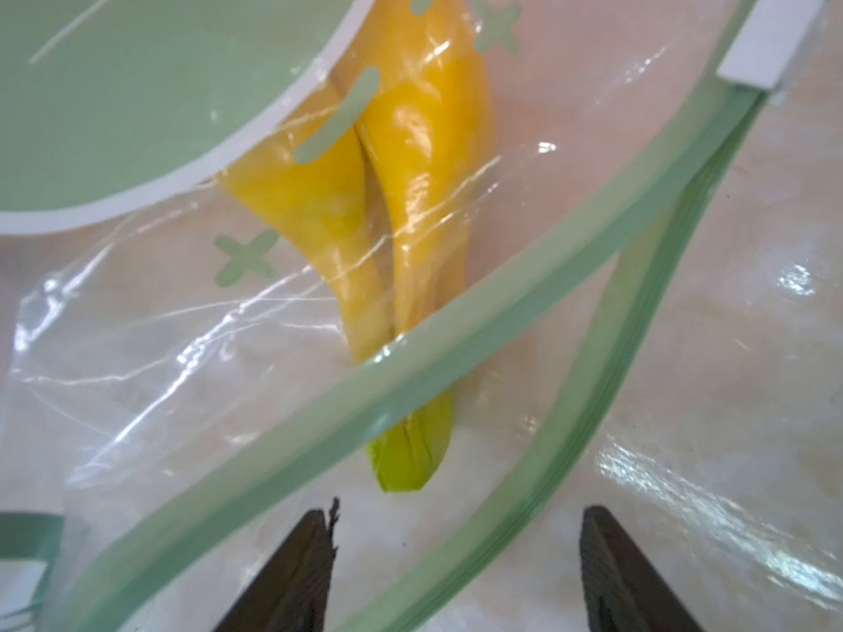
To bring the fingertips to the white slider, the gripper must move 54 mm to the right, 86 mm up and 25 mm forward.
